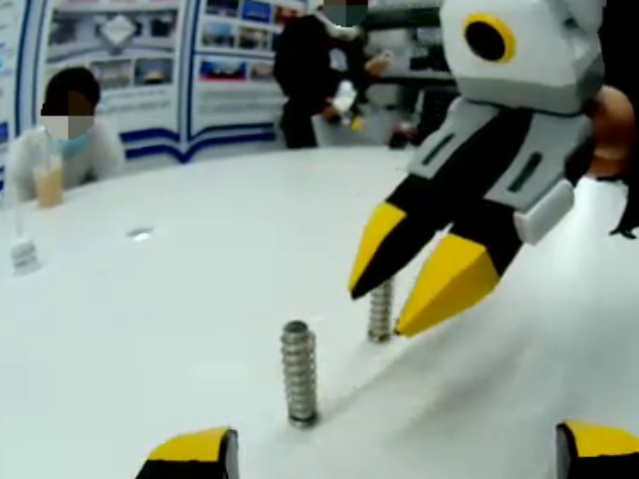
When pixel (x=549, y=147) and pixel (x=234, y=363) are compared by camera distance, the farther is pixel (x=234, y=363).
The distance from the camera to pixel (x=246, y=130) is 2554 millimeters.
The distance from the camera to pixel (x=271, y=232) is 449 millimeters.
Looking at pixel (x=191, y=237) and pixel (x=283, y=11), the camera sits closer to pixel (x=191, y=237).
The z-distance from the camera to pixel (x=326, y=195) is 649 millimeters.
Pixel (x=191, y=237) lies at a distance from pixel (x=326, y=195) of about 286 millimeters.
